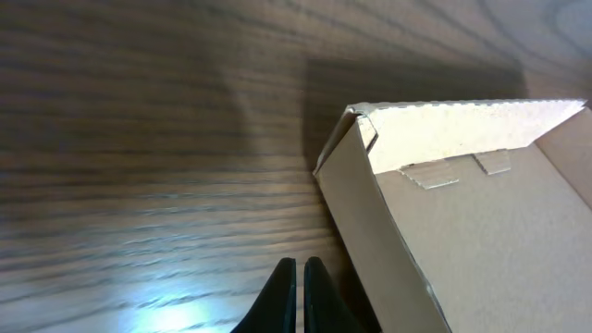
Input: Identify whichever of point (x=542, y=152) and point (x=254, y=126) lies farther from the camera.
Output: The more distant is point (x=542, y=152).
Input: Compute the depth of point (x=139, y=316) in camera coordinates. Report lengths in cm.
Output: 11.6 cm or so.
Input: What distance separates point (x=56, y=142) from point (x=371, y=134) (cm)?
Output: Best guess: 11.0 cm.
